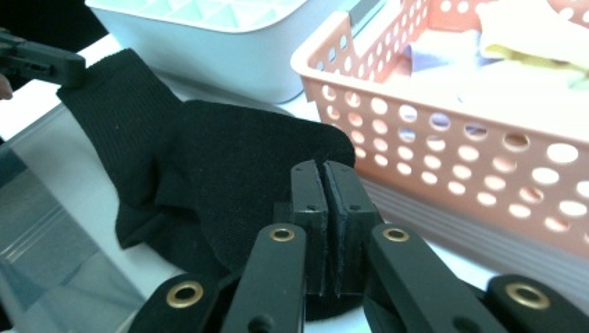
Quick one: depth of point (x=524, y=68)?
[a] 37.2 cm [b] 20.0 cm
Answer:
b
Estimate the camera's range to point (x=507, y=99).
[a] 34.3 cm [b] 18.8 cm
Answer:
b
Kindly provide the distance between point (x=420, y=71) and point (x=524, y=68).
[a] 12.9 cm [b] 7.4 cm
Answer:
b
